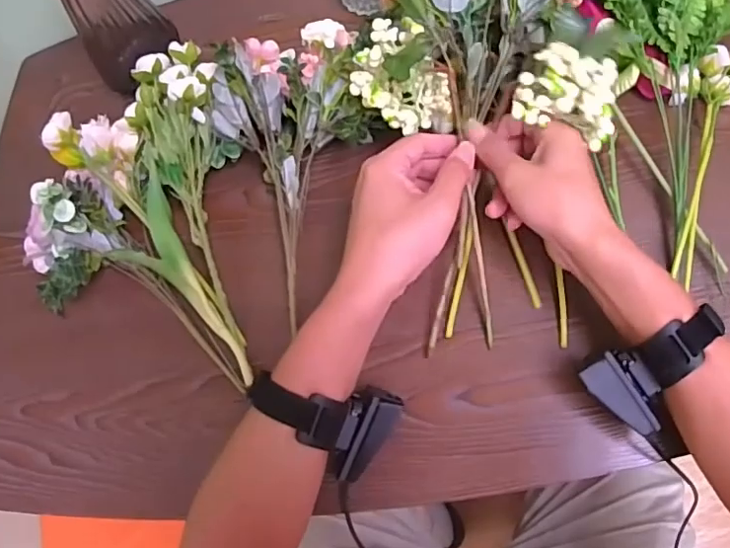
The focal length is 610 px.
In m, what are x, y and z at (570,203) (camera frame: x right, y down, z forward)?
(0.135, -0.046, 0.379)

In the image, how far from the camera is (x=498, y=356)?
460mm

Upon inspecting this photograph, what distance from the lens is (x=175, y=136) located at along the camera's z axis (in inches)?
19.96

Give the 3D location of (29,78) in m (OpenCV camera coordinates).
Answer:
(-0.471, -0.255, 0.709)

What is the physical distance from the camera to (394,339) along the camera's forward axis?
483 millimetres

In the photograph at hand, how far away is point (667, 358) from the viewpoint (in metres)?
0.35

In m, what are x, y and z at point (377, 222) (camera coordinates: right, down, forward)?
(0.008, -0.034, 0.402)

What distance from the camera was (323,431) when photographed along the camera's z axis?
1.286 ft

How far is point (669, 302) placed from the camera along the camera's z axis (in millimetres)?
351

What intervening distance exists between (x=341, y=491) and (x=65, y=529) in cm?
72.1

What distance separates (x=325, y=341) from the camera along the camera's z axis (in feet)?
1.27

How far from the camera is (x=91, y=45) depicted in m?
0.58

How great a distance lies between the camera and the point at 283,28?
0.62 meters
